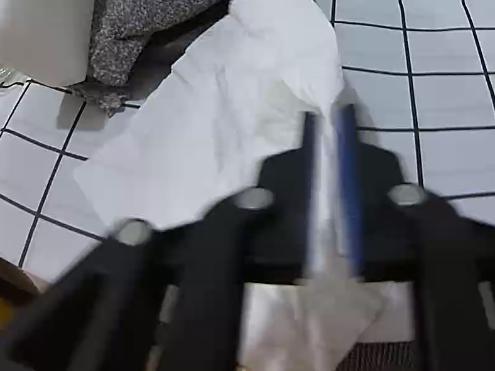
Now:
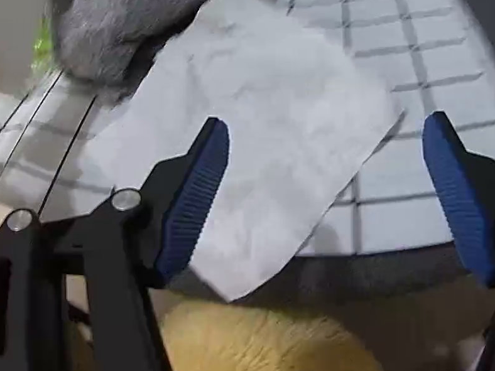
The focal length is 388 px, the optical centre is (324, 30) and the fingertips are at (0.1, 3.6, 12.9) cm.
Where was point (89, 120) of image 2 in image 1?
[78, 132]
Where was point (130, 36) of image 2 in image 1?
[137, 29]
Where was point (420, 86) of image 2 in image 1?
[491, 129]
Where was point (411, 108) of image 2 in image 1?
[481, 158]
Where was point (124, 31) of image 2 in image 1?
[128, 22]
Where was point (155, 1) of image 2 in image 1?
out of view
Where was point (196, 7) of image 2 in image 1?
out of view
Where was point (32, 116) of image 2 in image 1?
[10, 115]
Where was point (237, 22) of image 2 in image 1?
[277, 26]
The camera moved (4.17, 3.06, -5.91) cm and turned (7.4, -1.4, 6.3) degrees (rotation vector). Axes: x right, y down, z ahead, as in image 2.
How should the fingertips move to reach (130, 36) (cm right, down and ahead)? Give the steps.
Same point in image 1: (137, 29)
Lens distortion: significant, but it mostly cancels in the depth
Corrected for the turn = (137, 29) rotated by (-7.4, 1.4, -6.3) degrees = (150, 99)
Disparity in y = 99 - 36 = 63 px
Pixels from centre = 99 - 30 = 69 px
Depth = (focal length * move down - pixels from centre * move ahead) / disparity = (388 * 3.06 - 69 * (-5.91)) / 63 = (1187.28 - (-407.79)) / 63 = 1595.07 / 63 = 25.3 cm
Right of the camera ≈ -13.7 cm
Down from the camera ≈ 0.4 cm
Offset = (right, down, depth) - fingertips = (-13.7, 0.4, 25.3) - (0.1, 3.6, 12.9) = (-13.8, -3.2, 12.4) cm
Is that point where the fingertips would close? no
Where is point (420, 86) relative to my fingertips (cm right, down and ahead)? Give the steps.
Same point in image 1: (491, 129)
Lens distortion: too large to triangulate
Depth by eye ≈ 24.0 cm
Right of the camera ≈ 6.1 cm
Down from the camera ≈ 3.6 cm
Offset = (right, down, depth) - fingertips = (6.1, 3.6, 24.0) - (0.1, 3.6, 12.9) = (6.0, 0.0, 11.1) cm
Is that point where the fingertips would close? no
